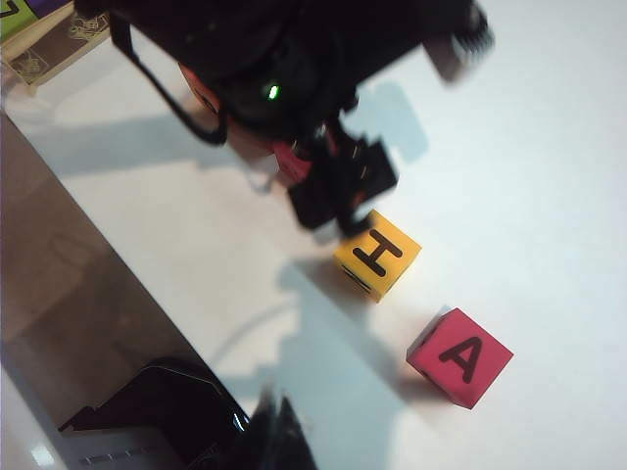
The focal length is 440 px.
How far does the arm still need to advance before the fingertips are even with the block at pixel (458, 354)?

16.9 cm

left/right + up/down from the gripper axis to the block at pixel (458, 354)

Right by 10.5 cm, down by 16.1 cm

